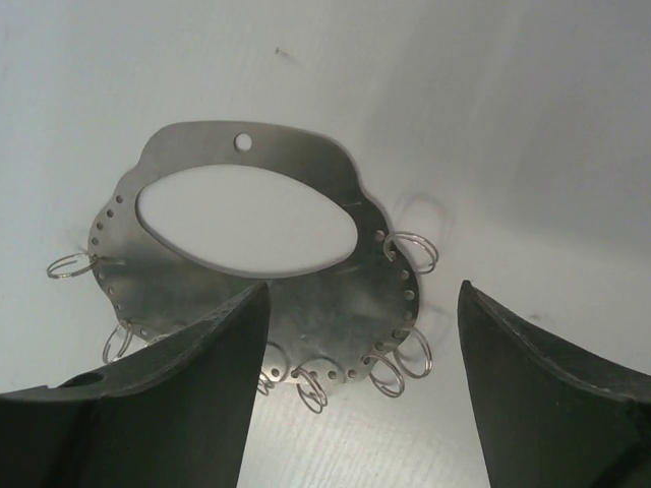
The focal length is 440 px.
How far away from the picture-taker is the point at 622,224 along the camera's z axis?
6.01 inches

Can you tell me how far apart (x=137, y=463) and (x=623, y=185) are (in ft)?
0.555

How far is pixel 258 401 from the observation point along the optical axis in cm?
22.2

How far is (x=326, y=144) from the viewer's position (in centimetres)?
18.8

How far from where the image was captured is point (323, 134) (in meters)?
0.188

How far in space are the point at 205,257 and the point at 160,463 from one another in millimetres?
151

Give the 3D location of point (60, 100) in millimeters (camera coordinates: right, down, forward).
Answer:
(-133, -73, 233)

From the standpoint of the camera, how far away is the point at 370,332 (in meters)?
0.195

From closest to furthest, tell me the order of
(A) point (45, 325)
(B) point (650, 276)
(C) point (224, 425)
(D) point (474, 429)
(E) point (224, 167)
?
(C) point (224, 425) → (B) point (650, 276) → (D) point (474, 429) → (E) point (224, 167) → (A) point (45, 325)

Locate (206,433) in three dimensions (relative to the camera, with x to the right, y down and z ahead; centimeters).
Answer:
(-2.4, 3.9, 9.3)

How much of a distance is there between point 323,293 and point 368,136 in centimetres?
7.2

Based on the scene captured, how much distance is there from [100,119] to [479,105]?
0.181 metres

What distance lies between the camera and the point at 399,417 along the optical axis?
19.7 centimetres

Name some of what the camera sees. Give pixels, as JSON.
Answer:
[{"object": "keyring", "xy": [196, 142]}]

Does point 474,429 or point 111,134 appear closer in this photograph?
point 474,429

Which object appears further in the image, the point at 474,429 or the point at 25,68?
the point at 25,68

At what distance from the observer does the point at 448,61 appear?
16.5cm

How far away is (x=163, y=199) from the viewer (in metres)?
0.221
